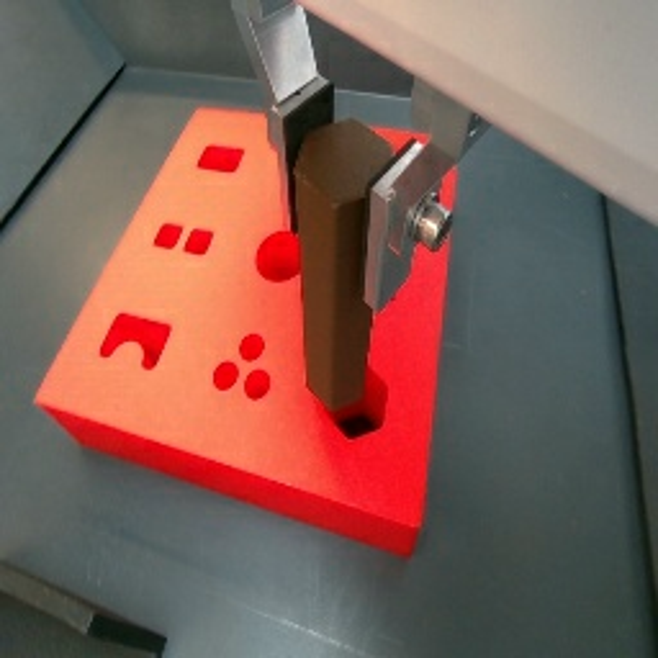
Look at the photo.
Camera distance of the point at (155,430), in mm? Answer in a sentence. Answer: From where the picture was taken, the point at (155,430) is about 223 mm away.
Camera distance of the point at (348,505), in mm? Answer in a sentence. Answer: From where the picture was taken, the point at (348,505) is about 199 mm away.
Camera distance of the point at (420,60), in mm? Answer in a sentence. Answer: From where the picture was taken, the point at (420,60) is about 77 mm away.
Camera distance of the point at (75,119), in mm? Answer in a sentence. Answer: From where the picture was taken, the point at (75,119) is about 449 mm away.
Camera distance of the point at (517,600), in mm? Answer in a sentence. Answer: From where the picture was taken, the point at (517,600) is about 218 mm away.
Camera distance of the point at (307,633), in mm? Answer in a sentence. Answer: From where the picture was taken, the point at (307,633) is about 219 mm away.
